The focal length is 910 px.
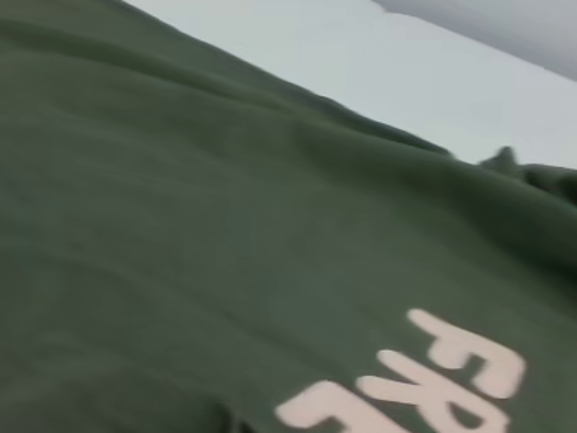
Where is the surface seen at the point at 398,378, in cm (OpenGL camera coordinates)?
(3.9, -5.7, -32.8)

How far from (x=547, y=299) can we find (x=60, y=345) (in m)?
0.218

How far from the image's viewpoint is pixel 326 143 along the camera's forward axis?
0.470 meters

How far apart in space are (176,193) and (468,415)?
157 mm

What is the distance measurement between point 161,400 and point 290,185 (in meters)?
0.173

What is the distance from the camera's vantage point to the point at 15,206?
13.99 inches

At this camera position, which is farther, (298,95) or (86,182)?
(298,95)

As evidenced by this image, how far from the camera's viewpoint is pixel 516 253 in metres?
0.430

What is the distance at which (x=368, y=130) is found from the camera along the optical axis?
0.510 metres

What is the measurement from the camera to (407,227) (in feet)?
1.412

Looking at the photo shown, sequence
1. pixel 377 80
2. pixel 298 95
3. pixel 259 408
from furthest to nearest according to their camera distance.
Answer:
1. pixel 377 80
2. pixel 298 95
3. pixel 259 408

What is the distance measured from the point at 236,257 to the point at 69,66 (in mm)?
184

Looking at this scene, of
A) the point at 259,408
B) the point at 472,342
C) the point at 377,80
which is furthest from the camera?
the point at 377,80

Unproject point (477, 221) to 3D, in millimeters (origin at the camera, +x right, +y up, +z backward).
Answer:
(89, -2, -441)

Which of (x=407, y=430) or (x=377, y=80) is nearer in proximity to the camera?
(x=407, y=430)

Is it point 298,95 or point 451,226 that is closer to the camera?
point 451,226

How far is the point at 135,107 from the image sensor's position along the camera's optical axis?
464mm

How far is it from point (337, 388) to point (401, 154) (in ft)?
0.583

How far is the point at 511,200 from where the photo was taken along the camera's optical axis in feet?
1.415

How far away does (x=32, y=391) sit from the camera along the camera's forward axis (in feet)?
0.886

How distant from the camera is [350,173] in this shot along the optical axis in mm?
458

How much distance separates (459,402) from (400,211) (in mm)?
134

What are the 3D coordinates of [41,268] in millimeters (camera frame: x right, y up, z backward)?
(-88, -19, -325)
